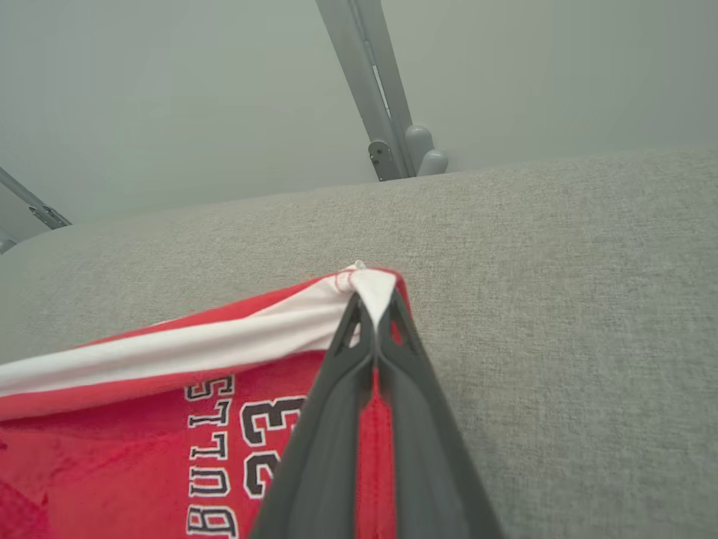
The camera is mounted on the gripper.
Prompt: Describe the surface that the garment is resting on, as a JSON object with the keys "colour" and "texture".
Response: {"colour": "grey", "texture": "fabric-like"}

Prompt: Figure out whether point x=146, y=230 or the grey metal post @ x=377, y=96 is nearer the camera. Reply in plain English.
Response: Looks like point x=146, y=230.

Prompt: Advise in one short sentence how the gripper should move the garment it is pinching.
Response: Keep a firm pinch on the fabric and lift it slowly so it does not slip or snag.

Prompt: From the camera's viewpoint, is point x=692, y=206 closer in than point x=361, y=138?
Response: Yes.

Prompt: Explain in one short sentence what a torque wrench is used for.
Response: A torque wrench is used to tighten a bolt or nut to a specific torque.

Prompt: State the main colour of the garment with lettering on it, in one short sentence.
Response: The garment is mainly red.

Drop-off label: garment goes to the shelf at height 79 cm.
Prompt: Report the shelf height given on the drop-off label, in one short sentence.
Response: The shelf height on the label is 79 cm.

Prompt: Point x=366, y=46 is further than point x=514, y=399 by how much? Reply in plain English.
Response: Point x=366, y=46 is 11.1 inches farther back.

